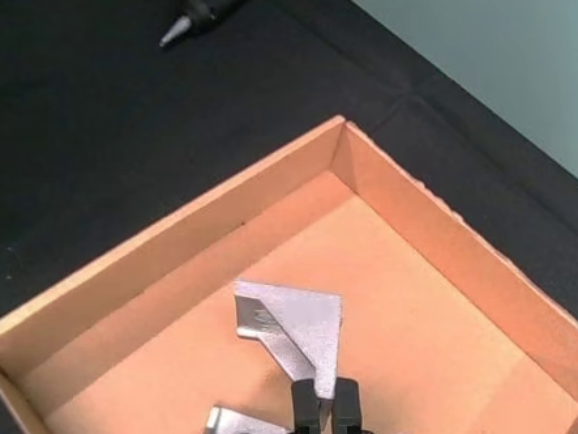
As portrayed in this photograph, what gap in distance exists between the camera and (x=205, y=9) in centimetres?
34.5

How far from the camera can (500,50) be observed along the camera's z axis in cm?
63.1

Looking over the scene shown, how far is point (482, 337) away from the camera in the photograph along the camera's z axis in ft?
0.863

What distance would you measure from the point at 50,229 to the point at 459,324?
215 millimetres

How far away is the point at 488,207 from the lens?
31.4 cm

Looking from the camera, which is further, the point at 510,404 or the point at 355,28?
the point at 355,28

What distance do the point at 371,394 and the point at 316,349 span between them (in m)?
0.095

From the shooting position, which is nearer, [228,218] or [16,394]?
[16,394]

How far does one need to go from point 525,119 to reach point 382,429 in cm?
54.5

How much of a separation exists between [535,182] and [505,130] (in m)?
0.044

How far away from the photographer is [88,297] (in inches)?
8.42

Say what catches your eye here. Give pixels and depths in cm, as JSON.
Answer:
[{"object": "box", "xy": [162, 246], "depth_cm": 23.1}]

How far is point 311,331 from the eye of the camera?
0.522 feet

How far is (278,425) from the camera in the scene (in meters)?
0.221

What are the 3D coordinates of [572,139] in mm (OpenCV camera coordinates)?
(342, -94, 620)

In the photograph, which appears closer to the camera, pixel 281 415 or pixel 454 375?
pixel 281 415

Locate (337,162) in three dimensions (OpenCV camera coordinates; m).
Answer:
(0.028, -0.031, 0.298)

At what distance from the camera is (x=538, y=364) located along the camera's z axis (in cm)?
26.0
